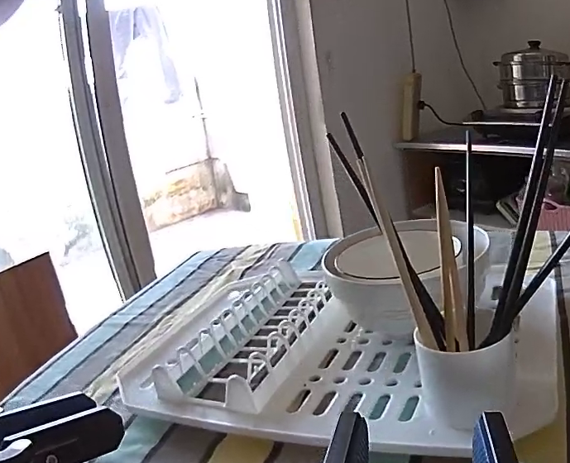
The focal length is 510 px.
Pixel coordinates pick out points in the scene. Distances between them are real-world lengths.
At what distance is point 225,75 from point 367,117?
1.619m

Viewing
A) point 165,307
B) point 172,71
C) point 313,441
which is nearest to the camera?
point 313,441

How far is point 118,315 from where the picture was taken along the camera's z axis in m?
0.676

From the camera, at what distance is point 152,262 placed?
141.4cm

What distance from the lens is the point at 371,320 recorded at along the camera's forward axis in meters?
0.424

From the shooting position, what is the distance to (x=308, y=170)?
5.435 feet

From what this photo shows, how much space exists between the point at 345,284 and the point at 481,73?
1.706m

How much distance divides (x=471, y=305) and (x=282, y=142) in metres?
1.397

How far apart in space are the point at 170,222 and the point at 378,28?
5.670 ft

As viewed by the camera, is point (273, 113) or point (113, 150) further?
point (273, 113)

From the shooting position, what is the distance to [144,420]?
1.377ft

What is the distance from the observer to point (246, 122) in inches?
110.67

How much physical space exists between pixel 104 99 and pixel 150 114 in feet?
5.226

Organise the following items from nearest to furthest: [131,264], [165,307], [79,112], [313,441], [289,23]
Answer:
1. [313,441]
2. [165,307]
3. [79,112]
4. [131,264]
5. [289,23]

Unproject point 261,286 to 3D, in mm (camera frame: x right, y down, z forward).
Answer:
(-28, 61, 579)

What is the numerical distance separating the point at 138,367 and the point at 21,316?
0.853 metres

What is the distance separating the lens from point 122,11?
278.8 centimetres

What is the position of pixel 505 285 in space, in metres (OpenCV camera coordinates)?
(0.138, 0.033, 0.297)

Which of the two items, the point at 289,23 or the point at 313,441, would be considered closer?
the point at 313,441

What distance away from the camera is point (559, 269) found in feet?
1.705

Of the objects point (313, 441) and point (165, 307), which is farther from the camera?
point (165, 307)

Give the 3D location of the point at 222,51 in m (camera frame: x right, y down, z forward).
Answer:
(-0.426, -1.109, 3.030)

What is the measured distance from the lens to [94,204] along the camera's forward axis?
1.347 meters
